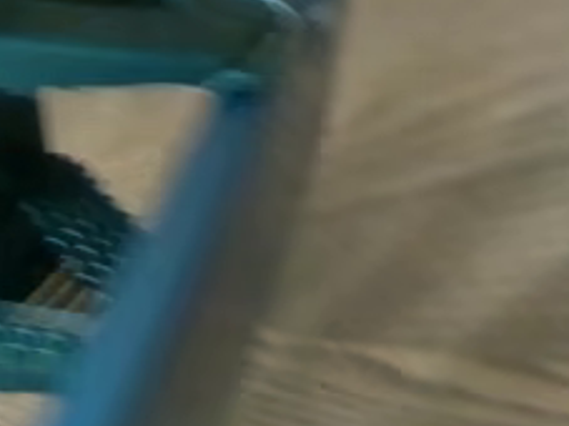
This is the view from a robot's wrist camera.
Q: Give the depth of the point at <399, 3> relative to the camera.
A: Somewhere near 425 millimeters.
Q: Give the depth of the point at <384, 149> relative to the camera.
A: Somewhere near 380 millimeters.
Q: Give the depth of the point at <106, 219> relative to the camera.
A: Somewhere near 192 millimeters.
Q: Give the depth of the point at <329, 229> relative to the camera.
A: Somewhere near 380 millimeters.
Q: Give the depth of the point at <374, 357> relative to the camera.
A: Somewhere near 327 millimeters.
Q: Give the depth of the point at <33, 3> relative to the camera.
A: Somewhere near 108 millimeters.
